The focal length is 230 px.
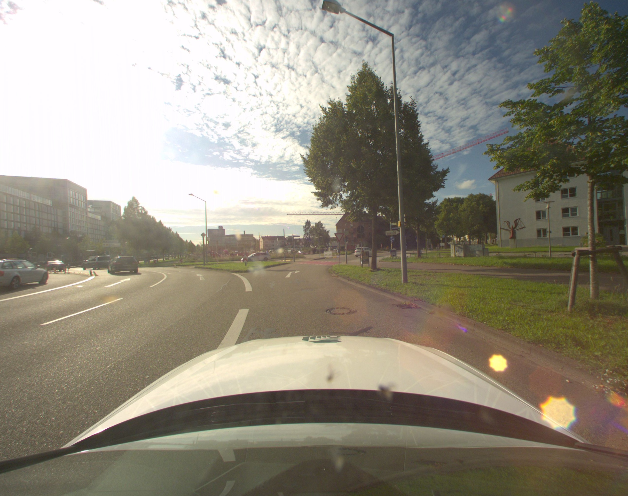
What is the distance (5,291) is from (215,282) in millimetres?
9180

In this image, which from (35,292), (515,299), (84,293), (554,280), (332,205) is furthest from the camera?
(332,205)

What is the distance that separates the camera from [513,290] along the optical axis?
21.2 feet

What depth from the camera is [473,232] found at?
70.5 metres

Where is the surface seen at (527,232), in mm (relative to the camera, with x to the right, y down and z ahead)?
(32196, -2124, 36173)

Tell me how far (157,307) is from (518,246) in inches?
1740

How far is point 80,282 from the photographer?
46.6ft

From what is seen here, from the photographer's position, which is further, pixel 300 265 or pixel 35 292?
pixel 300 265

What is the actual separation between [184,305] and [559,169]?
948 centimetres

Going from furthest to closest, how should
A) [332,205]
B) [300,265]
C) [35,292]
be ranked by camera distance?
[300,265], [332,205], [35,292]

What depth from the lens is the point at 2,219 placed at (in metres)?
79.0

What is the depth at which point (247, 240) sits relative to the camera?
22457 mm

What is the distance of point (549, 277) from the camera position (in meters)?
8.79

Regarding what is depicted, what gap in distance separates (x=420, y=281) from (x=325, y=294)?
399 cm

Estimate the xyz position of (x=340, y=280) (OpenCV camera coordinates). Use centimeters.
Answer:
(109, 165, 1173)

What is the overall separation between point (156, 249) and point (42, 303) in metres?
65.2

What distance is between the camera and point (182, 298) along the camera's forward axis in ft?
26.0

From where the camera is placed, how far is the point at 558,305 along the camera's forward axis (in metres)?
4.60

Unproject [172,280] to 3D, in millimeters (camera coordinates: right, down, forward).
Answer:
(-8368, 1926, 13469)

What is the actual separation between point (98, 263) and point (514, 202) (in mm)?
63189

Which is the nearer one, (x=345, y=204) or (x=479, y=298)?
(x=479, y=298)

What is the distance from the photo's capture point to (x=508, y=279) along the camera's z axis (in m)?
8.32

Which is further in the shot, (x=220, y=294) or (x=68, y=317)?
(x=220, y=294)
